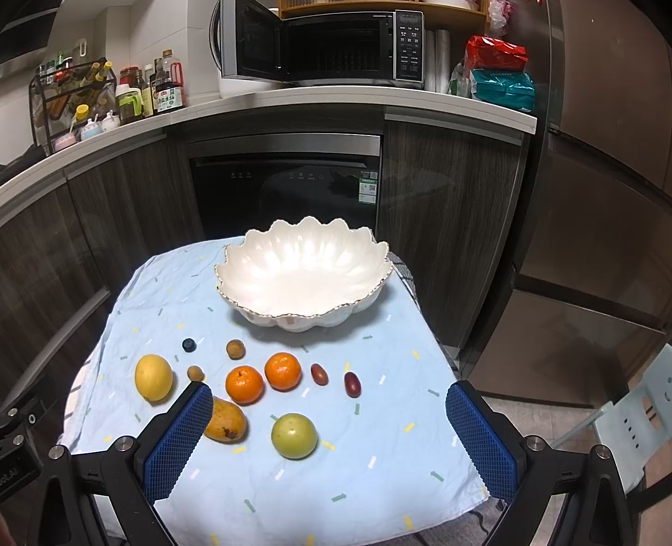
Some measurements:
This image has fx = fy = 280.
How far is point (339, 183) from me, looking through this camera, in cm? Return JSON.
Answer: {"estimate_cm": 68}
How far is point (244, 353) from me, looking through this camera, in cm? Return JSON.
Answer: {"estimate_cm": 36}
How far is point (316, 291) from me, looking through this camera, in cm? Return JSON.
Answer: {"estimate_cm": 47}
